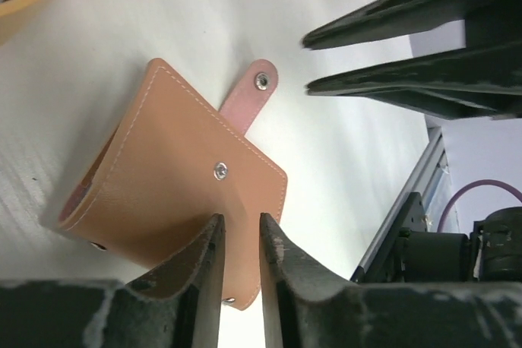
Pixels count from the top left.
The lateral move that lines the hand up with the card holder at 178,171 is 0.026 m left.
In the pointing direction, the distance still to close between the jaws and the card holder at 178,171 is 0.010 m.
